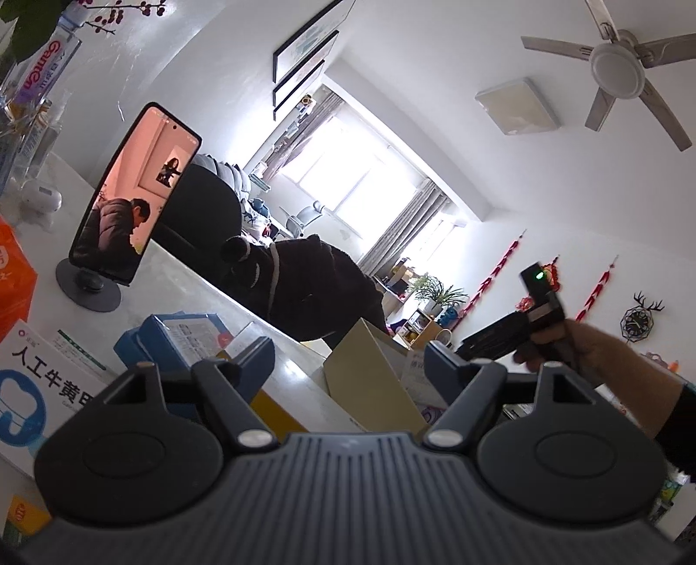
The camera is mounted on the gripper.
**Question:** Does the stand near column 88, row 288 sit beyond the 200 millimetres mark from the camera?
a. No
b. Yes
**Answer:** b.

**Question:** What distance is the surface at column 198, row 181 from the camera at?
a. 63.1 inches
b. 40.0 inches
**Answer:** b.

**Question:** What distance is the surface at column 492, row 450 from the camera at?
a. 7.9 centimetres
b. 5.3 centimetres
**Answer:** b.

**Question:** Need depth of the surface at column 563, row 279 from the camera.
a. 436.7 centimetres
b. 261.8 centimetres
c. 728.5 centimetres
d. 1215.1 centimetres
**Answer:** b.

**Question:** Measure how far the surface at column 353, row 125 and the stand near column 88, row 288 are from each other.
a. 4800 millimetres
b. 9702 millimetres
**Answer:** a.

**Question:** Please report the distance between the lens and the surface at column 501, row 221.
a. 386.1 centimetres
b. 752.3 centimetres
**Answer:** a.

